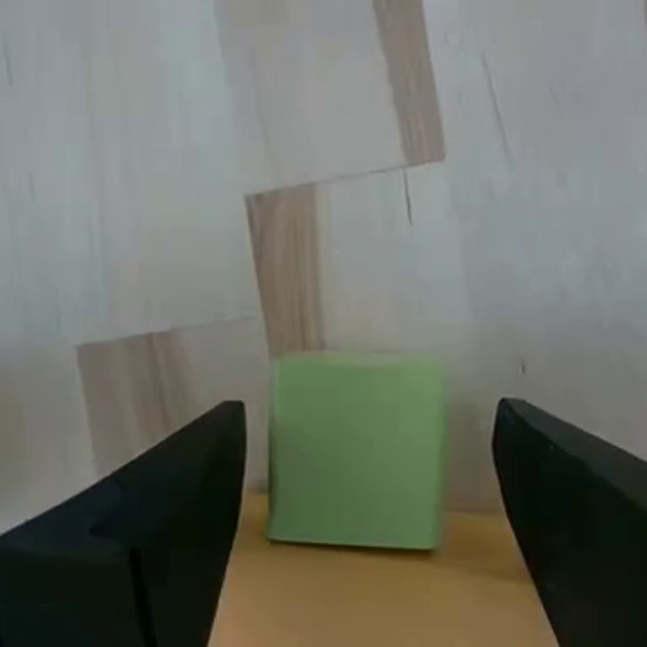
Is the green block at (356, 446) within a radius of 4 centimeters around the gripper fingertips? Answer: yes
